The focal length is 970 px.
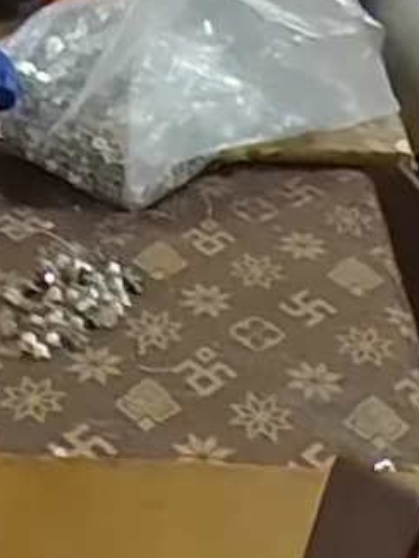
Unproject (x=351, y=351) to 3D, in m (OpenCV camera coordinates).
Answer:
(0.063, 0.032, 0.427)

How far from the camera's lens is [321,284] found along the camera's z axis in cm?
46.0

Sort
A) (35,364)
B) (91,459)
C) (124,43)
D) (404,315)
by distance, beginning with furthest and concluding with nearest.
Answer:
(124,43) → (404,315) → (35,364) → (91,459)

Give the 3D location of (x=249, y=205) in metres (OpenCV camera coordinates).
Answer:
(0.021, -0.038, 0.507)

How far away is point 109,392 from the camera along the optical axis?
39.9cm

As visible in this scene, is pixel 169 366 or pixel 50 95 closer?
pixel 169 366

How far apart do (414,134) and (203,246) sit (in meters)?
0.48

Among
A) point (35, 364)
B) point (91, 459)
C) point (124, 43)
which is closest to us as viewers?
point (91, 459)

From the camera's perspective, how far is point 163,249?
1.552 feet

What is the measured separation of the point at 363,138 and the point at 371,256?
0.295 ft

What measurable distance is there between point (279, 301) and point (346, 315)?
3.2cm

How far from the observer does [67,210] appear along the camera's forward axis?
49.2cm

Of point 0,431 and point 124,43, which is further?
point 124,43

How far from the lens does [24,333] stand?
42.0 cm

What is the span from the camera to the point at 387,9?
941mm

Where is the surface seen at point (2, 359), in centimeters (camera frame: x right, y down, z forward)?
(-8.8, 3.4, 40.9)

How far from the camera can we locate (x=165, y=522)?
1.118 feet

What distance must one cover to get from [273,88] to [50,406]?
0.23m

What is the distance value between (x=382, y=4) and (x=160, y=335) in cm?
61.3

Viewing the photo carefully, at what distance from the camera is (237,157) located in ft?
1.73

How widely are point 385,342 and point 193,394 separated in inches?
3.68

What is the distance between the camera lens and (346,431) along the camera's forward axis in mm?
391

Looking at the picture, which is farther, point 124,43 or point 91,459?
point 124,43
